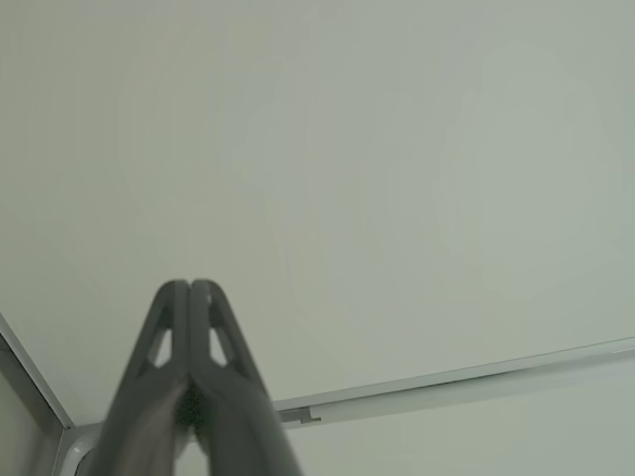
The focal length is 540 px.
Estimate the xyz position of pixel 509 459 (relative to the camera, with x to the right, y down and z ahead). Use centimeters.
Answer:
(34.0, 39.9, 102.3)

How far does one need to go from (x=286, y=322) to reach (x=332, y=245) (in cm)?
14.7

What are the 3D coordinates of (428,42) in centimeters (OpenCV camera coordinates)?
(11.9, -21.5, 62.8)

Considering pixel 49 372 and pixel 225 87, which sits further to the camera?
pixel 49 372

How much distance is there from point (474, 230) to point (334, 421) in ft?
1.341

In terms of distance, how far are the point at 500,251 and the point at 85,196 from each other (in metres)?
0.567

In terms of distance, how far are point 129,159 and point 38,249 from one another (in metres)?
0.196

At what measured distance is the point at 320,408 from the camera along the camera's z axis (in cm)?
93.3

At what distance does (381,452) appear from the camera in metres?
0.991

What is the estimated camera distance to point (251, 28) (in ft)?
1.926

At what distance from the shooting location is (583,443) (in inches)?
39.60

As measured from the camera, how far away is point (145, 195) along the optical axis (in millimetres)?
666

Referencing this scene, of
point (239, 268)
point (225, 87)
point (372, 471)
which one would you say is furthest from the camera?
point (372, 471)

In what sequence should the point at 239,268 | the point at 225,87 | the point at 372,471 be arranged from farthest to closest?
the point at 372,471 → the point at 239,268 → the point at 225,87

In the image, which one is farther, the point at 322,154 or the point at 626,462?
the point at 626,462

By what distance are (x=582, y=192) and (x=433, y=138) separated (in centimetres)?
21.6

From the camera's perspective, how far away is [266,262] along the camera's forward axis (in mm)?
748

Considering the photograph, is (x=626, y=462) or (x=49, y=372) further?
(x=626, y=462)

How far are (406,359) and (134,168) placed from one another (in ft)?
1.694

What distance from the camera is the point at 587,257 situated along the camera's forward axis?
0.815 m

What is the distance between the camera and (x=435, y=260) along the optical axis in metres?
0.784

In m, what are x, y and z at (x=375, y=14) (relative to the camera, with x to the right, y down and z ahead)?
(0.060, -0.241, 0.604)

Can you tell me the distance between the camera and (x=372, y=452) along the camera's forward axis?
98.9cm
